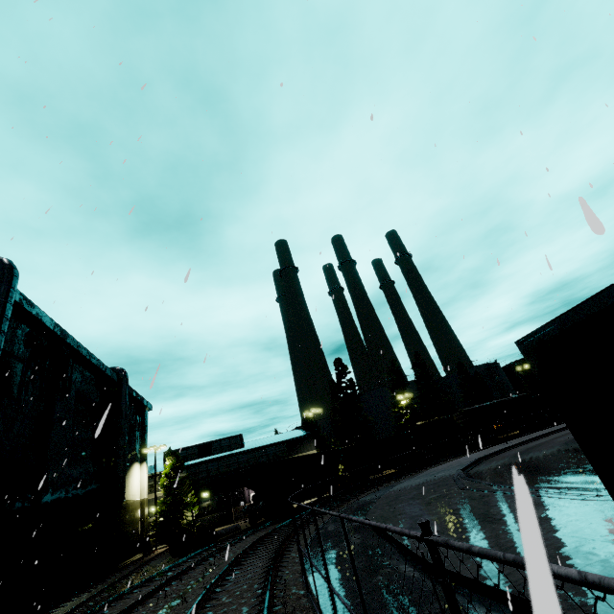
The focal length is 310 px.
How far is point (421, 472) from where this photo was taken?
32.9 metres

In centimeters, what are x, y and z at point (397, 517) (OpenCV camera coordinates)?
(391, 908, 1324)

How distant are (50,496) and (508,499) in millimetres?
24441

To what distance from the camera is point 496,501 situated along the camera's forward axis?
1121 centimetres

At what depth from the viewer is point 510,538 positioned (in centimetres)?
737

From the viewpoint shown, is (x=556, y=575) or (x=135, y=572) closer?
(x=556, y=575)

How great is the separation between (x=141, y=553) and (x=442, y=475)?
31.8 metres

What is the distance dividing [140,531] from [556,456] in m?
39.2

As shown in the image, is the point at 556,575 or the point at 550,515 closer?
the point at 556,575

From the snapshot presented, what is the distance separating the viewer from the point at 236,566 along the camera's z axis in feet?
42.2

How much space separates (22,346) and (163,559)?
17993mm

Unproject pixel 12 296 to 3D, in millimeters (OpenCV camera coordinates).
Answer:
(-14958, -512, 15617)

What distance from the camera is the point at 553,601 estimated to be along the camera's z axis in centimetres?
28

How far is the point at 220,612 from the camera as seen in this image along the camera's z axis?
805 cm

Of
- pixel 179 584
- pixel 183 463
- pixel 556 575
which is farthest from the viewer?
pixel 183 463

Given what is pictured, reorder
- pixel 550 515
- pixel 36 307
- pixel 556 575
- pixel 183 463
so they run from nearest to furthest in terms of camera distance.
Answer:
pixel 556 575, pixel 550 515, pixel 36 307, pixel 183 463

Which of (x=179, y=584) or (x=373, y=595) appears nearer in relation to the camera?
(x=373, y=595)

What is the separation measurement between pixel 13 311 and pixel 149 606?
675 inches

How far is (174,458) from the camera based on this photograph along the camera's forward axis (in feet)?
122

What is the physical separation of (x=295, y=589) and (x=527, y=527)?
10.9 m

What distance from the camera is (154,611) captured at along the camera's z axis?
1019 centimetres

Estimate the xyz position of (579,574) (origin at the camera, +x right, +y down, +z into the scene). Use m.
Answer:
(0.83, 0.81, 0.94)

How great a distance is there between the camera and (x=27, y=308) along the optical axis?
18.2 m
